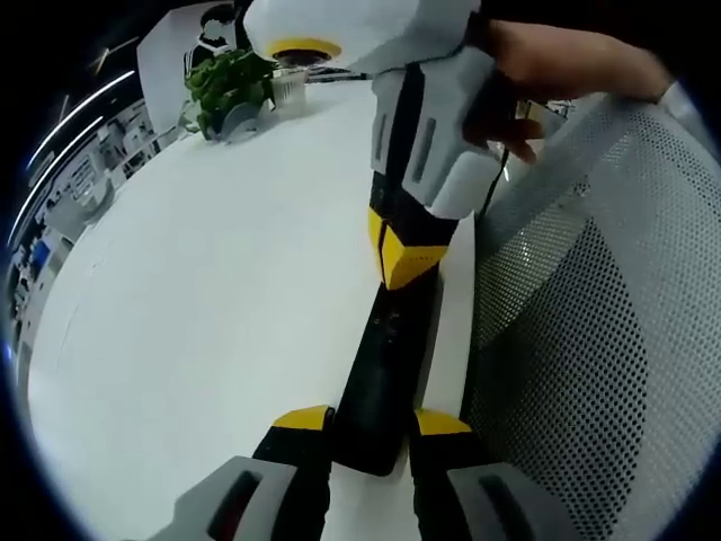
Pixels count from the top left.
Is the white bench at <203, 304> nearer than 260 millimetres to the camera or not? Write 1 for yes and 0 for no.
1
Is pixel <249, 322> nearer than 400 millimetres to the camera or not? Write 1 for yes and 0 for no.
1
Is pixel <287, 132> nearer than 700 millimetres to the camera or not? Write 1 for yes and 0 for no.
1
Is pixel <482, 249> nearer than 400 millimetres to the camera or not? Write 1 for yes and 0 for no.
1
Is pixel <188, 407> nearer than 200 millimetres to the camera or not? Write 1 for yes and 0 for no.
1
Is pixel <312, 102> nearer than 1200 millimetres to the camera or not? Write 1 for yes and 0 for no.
1
